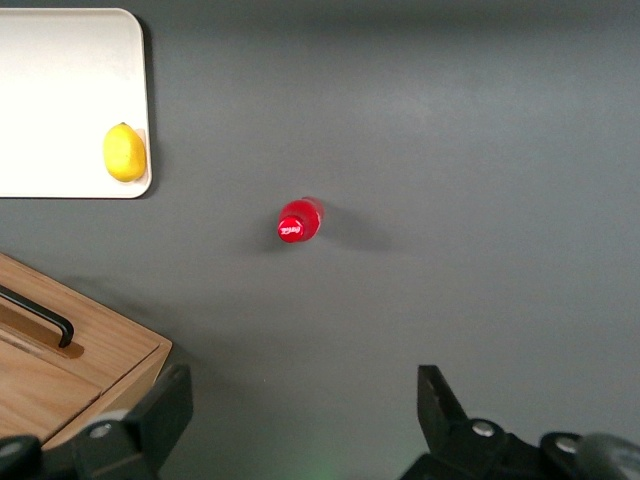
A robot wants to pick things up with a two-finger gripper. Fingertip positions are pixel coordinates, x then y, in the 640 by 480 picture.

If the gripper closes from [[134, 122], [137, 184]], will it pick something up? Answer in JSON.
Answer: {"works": true}

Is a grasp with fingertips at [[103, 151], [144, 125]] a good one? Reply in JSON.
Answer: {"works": true}

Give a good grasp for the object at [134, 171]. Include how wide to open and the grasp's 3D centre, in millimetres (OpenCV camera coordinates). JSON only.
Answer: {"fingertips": [[101, 156], [156, 150]], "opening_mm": 84, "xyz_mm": [-292, -130, 570]}

